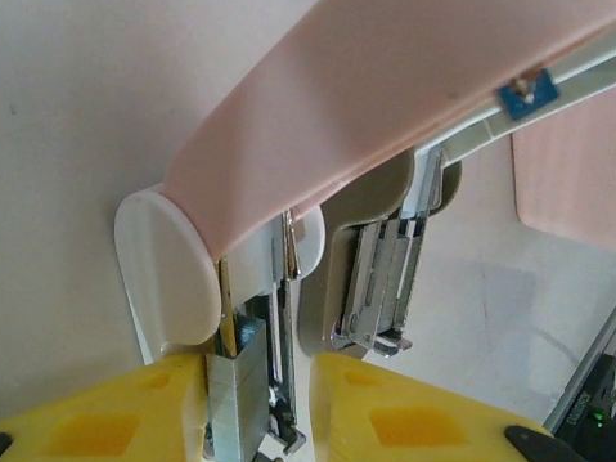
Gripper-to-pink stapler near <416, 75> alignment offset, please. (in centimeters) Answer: Right: 1.3 centimetres and up: 6.2 centimetres
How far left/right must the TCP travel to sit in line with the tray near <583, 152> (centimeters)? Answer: Right: 12.7 centimetres
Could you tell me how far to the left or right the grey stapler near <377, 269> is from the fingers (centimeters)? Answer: Right: 2.9 centimetres
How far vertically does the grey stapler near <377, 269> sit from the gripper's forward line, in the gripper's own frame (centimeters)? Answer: Up: 0.3 centimetres
